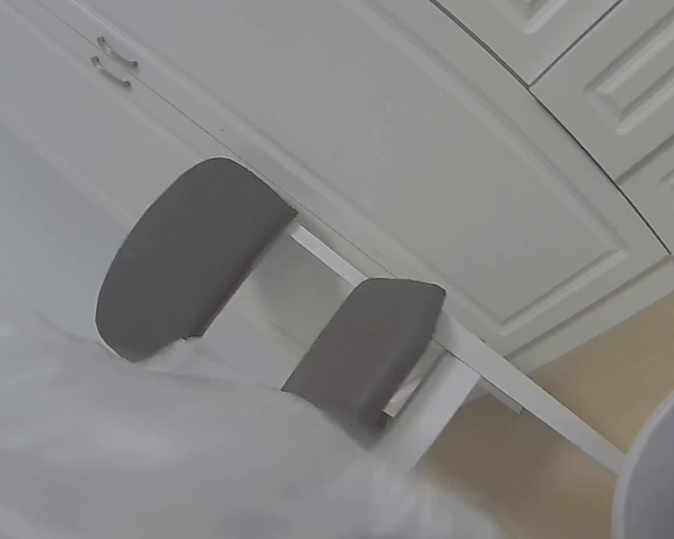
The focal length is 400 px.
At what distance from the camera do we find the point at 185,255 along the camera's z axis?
65.9 centimetres

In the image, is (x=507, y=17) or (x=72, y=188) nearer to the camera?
(x=507, y=17)

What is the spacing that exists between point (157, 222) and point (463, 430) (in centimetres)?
78.5

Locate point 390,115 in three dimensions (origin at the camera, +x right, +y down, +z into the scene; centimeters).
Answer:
(7.4, -22.9, 57.1)

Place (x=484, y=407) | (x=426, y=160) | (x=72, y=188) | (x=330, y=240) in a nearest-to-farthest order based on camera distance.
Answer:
(x=426, y=160), (x=330, y=240), (x=484, y=407), (x=72, y=188)

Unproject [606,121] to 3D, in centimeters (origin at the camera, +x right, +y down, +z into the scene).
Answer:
(35.0, -20.8, 43.7)

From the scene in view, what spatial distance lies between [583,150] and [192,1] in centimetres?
64.2

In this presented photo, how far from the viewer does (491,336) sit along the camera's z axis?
748 millimetres

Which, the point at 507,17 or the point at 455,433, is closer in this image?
the point at 507,17

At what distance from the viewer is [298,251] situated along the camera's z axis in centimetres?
79.1

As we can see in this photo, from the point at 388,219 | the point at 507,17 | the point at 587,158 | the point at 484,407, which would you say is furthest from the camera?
the point at 484,407

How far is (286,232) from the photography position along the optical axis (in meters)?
0.688

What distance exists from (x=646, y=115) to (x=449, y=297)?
458 millimetres

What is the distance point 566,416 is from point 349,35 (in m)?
0.558

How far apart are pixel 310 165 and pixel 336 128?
0.085 m

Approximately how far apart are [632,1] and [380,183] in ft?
1.463

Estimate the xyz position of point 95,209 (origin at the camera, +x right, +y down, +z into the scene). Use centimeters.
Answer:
(-61.8, -15.4, 95.9)

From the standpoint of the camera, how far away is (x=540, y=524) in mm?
501

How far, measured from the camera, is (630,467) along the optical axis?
0.233 meters

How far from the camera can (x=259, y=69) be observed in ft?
1.969

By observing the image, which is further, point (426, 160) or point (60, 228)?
point (60, 228)

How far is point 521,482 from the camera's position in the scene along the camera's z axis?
0.598m

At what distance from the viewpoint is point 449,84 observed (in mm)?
510
